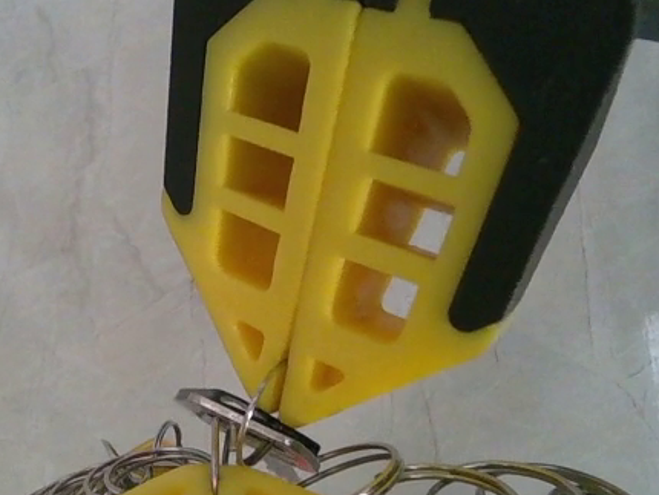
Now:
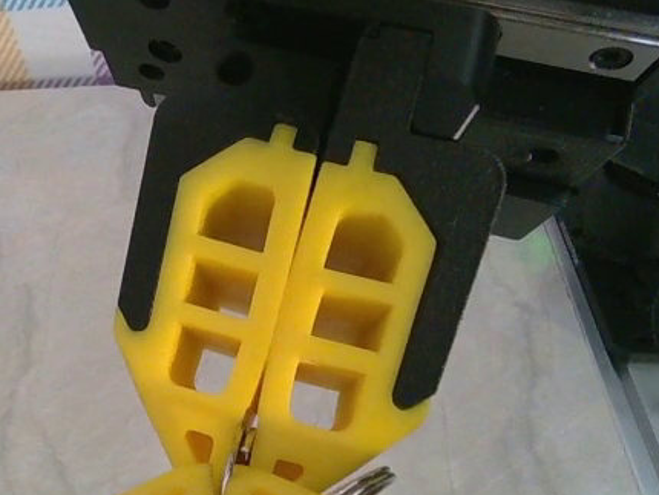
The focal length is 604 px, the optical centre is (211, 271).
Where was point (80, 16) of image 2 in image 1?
moved
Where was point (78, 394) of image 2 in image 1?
[149, 178]
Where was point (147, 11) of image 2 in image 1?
moved
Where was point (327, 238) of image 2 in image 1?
moved
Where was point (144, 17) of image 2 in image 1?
moved
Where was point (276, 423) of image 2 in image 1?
moved
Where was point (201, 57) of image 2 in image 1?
moved
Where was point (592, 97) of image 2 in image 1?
moved
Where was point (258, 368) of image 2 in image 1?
moved
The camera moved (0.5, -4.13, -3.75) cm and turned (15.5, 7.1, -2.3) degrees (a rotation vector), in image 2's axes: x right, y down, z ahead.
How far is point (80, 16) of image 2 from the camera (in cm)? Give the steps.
Same point in image 1: it moved, so can't triangulate
Depth by eye ≈ 10.8 cm
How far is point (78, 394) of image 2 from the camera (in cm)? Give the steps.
Same point in image 1: (149, 178)
Lens distortion: small
With the camera's turn undone = (149, 178) rotated by (-15.5, -7.1, 2.3) degrees = (73, 338)
Parallax in y = 338 - 394 = -56 px
Pixels from centre = 338 - 271 = 67 px
Depth = (focal length · move down - pixels from centre · move ahead) / parallax = (604 · (-4.13) - 67 · (-3.75)) / (-56) = (-2494.52 - (-251.25)) / (-56) = -2243.27 / (-56) = 40.1 cm
